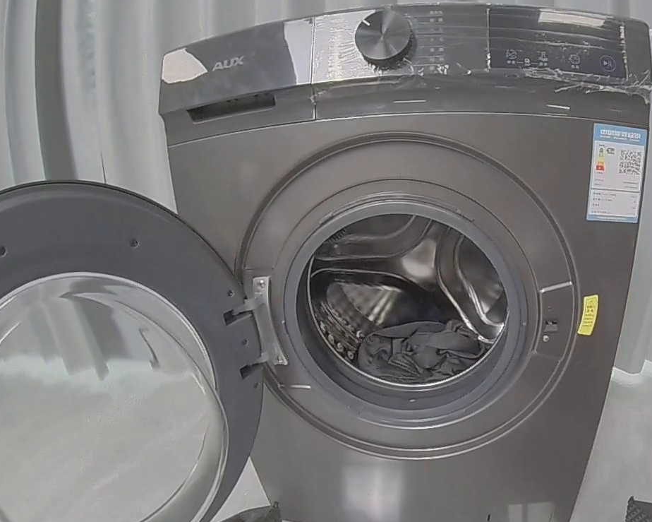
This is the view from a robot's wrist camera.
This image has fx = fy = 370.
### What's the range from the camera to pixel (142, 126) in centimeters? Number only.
111.5

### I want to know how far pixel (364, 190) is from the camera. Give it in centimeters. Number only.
43.1

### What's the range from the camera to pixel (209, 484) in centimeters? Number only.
36.1

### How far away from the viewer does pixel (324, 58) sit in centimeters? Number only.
39.0

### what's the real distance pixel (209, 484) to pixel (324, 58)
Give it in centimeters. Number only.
46.7

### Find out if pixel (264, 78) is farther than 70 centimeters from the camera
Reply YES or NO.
NO

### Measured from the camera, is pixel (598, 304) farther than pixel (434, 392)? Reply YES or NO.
NO

